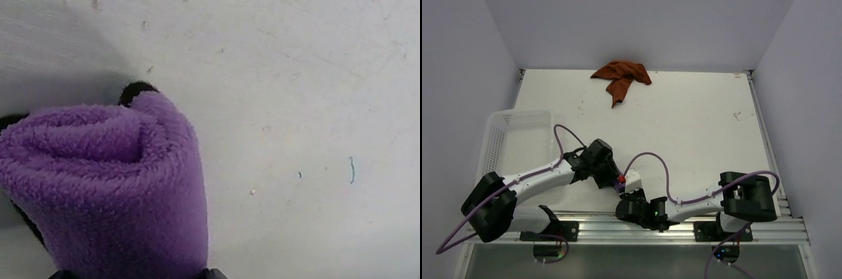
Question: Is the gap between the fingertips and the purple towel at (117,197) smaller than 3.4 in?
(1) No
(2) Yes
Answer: (2) Yes

